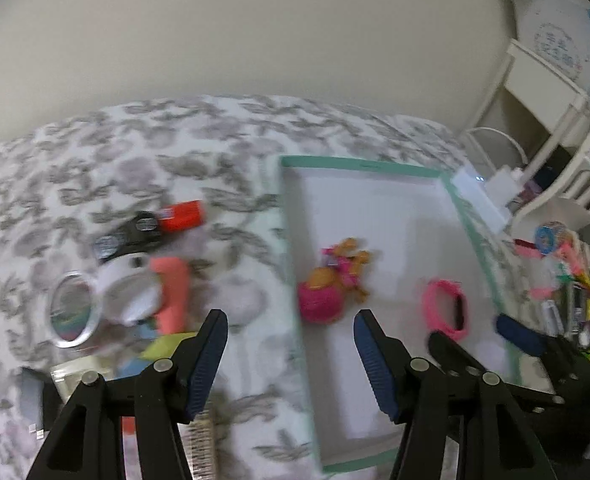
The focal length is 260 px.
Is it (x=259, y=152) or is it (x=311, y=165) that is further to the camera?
(x=259, y=152)

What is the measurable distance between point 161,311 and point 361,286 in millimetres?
175

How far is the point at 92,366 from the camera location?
133 mm

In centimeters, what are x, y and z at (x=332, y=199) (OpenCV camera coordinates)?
(4.1, -4.4, 28.3)

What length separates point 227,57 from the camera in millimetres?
345

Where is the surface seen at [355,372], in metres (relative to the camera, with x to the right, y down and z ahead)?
(0.050, 0.108, 0.190)

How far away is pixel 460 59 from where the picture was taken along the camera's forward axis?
0.344 meters

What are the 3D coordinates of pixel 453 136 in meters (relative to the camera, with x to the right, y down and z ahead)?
(0.335, -0.220, 0.445)

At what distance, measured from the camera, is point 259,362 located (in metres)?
0.188

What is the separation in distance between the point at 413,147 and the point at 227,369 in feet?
1.349

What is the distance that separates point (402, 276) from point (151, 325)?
0.233 metres

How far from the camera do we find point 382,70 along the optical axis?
0.382 meters

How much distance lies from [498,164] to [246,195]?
745 millimetres

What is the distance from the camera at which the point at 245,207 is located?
264 millimetres

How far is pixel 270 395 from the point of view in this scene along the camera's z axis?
175 mm

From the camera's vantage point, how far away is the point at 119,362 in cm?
16.4

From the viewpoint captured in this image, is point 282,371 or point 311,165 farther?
point 311,165

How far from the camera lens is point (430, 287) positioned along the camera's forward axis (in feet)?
0.753

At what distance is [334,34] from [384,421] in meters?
0.515

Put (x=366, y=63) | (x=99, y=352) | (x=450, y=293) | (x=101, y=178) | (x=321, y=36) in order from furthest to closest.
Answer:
(x=366, y=63)
(x=321, y=36)
(x=101, y=178)
(x=450, y=293)
(x=99, y=352)

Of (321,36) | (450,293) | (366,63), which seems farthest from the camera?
(366,63)

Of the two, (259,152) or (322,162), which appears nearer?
(322,162)

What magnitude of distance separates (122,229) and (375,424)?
27.3 centimetres
